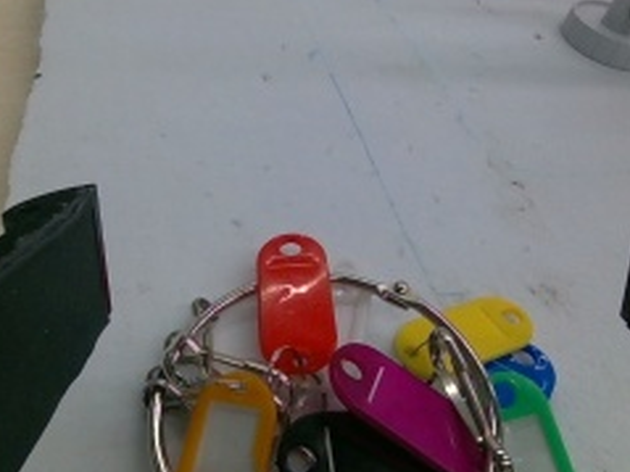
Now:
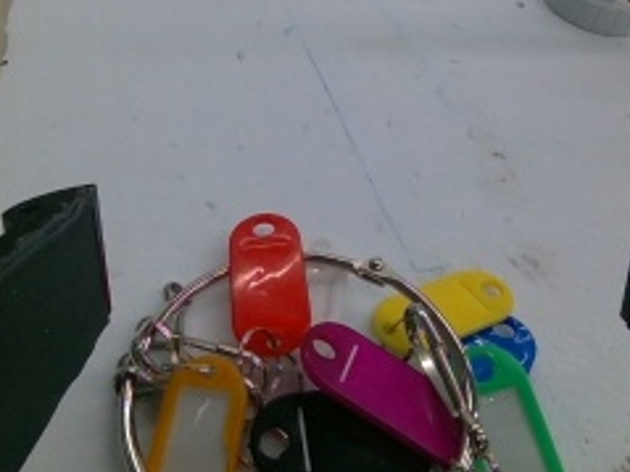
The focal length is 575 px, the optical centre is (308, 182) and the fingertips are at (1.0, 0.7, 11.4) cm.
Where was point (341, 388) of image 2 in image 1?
[368, 409]
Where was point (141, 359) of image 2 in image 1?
[172, 373]
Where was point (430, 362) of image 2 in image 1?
[454, 386]
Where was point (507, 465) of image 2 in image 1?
out of view
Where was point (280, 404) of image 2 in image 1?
[306, 423]
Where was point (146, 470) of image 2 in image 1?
out of view
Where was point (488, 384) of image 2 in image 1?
[509, 411]
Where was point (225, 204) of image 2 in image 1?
[251, 223]
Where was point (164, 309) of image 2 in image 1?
[193, 324]
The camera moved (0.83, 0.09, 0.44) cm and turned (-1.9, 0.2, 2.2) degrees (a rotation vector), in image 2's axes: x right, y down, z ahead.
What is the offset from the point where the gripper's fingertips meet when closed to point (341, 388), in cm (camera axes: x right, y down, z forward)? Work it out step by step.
Match in image 1: (368, 409)
Lens distortion: small
Corrected for the turn = (368, 409) rotated by (1.9, -0.2, -2.2) degrees = (373, 385)
Parallax in x = 373 - 341 = 32 px
Pixels from centre = 373 - 308 = 65 px
Depth = (focal length * move right - pixels from centre * move ahead) / parallax = (575 * 0.83 - 65 * 0.44) / 32 = (477.25 - 28.6) / 32 = 448.65 / 32 = 14.0 cm
Right of the camera = (x - centre x) * depth / focal length = (341 - 308) * 14.0 / 575 = 0.8 cm
Down from the camera = (y - centre y) * depth / focal length = (388 - 182) * 14.0 / 575 = 5.0 cm
Offset = (right, down, depth) - fingertips = (0.8, 5.0, 14.0) - (1.0, 0.7, 11.4) = (-0.2, 4.3, 2.6) cm
Between the fingers? no
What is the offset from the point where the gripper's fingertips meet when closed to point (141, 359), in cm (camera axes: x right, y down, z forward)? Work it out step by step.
Match in image 1: (172, 373)
Lens distortion: small
Corrected for the turn = (172, 373) rotated by (1.9, -0.2, -2.2) degrees = (178, 357)
Parallax in x = 178 - 141 = 37 px
Pixels from centre = 178 - 308 = -130 px
Depth = (focal length * move right - pixels from centre * move ahead) / parallax = (575 * 0.83 - (-130) * 0.44) / 37 = (477.25 - (-57.2)) / 37 = 534.45 / 37 = 14.4 cm
Right of the camera = (x - centre x) * depth / focal length = (141 - 308) * 14.4 / 575 = -4.2 cm
Down from the camera = (y - centre y) * depth / focal length = (359 - 182) * 14.4 / 575 = 4.4 cm
Offset = (right, down, depth) - fingertips = (-4.2, 4.4, 14.4) - (1.0, 0.7, 11.4) = (-5.2, 3.7, 3.0) cm
Between the fingers? no
